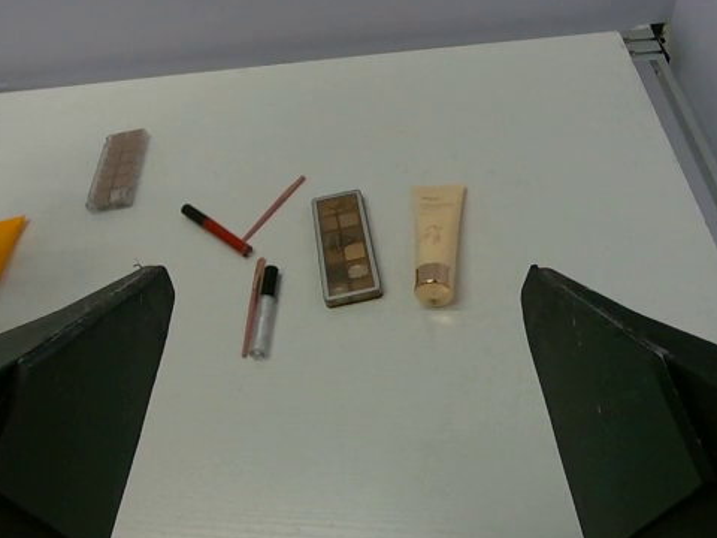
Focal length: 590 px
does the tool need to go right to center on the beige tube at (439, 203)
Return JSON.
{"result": true}
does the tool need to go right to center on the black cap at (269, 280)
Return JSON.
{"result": false}
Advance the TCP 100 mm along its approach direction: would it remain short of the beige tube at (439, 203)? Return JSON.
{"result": true}
